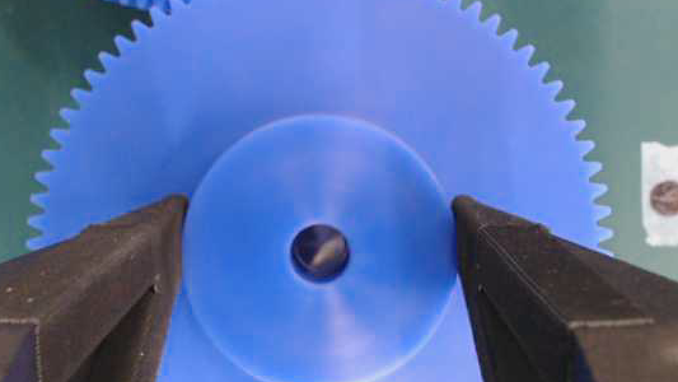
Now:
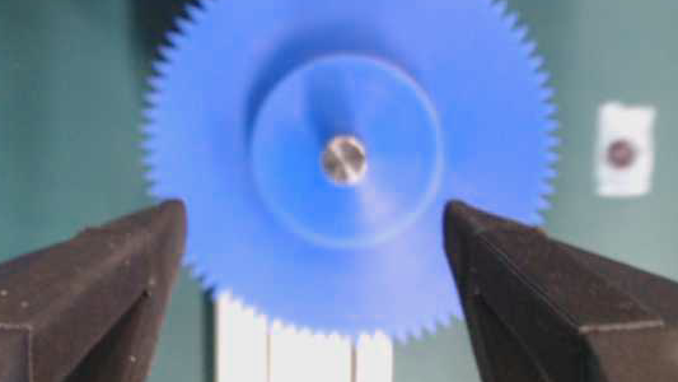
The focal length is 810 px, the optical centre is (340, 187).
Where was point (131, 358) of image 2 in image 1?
on the gripper
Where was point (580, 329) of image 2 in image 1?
on the gripper
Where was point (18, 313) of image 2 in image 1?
on the gripper
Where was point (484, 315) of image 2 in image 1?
on the gripper
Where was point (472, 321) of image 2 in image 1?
on the gripper
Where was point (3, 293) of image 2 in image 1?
on the gripper
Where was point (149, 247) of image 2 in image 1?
on the gripper
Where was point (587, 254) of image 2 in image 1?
on the gripper
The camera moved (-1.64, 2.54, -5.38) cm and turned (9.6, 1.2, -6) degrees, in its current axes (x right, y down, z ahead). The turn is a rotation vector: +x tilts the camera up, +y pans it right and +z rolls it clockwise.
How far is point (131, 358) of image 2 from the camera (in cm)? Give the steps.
In image 1: it moves with the camera, so can't triangulate
Estimated depth ≈ 13.3 cm
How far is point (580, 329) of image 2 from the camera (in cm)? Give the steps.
In image 1: it moves with the camera, so can't triangulate
Estimated depth ≈ 10.0 cm
